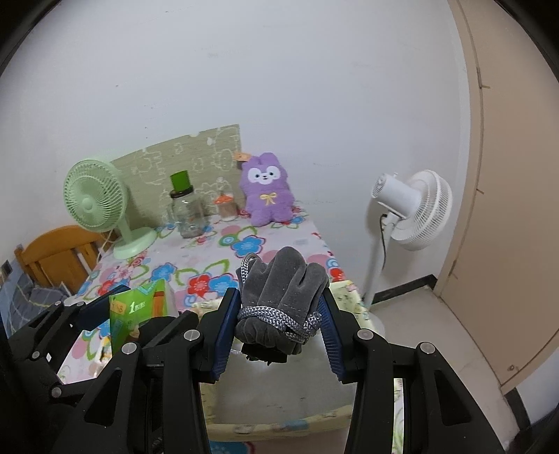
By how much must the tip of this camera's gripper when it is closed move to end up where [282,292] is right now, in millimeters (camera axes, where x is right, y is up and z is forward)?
(1, 10, -26)

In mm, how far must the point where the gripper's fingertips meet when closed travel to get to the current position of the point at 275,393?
174

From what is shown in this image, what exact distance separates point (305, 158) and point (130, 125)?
603mm

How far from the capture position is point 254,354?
9.6 centimetres

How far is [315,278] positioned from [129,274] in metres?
0.555

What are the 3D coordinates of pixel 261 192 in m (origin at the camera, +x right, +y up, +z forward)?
(-0.043, 0.127, 0.575)

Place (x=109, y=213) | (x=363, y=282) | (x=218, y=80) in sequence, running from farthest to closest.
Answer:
1. (x=363, y=282)
2. (x=218, y=80)
3. (x=109, y=213)

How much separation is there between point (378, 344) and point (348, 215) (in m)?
0.782

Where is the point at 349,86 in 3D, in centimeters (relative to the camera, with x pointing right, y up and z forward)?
(23.5, 50.4, 55.1)

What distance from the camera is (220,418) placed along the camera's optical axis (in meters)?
0.187

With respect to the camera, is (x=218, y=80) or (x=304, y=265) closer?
(x=304, y=265)

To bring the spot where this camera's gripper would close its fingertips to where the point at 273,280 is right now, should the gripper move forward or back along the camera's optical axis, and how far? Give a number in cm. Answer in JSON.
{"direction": "back", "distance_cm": 2.1}

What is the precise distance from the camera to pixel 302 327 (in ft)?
0.307

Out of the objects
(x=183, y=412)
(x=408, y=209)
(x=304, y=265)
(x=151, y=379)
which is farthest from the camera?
(x=408, y=209)

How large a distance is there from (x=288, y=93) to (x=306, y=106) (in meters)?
0.072

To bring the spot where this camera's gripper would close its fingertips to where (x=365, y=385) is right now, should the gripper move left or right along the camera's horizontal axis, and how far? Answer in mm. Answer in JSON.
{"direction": "right", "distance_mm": 25}

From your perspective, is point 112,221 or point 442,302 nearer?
point 112,221

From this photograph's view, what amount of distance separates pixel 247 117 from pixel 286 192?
10.48 inches

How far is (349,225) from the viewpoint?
0.822 m

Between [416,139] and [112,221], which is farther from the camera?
[416,139]

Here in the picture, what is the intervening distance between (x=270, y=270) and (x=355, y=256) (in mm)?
872

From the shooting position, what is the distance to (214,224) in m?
0.642

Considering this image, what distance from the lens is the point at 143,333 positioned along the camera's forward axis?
103 mm

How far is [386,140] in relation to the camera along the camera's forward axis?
0.661 m

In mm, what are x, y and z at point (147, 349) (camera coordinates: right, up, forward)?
(-52, -44, 66)

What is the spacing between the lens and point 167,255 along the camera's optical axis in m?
0.524

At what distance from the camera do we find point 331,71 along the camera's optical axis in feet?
1.703
